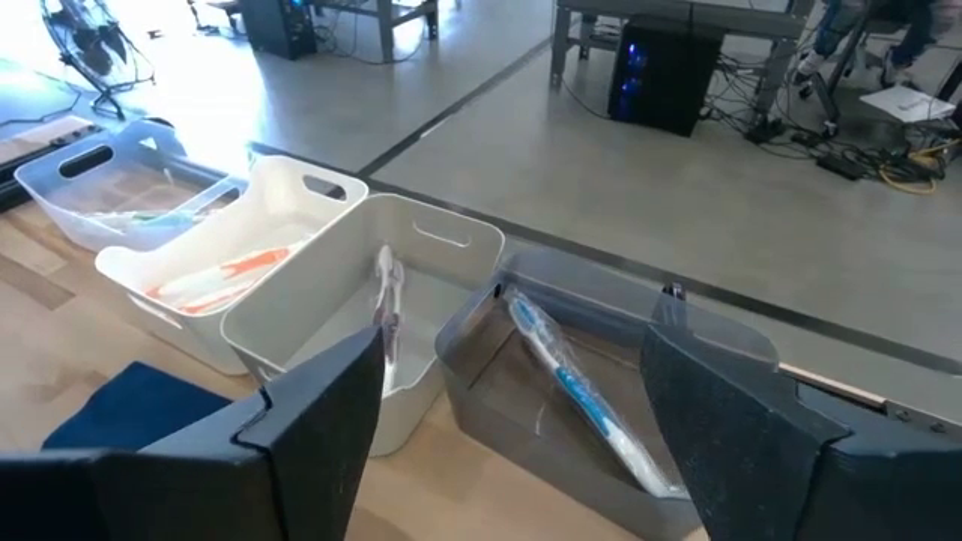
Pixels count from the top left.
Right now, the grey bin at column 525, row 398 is twenty-eight centimetres from the gripper tips.
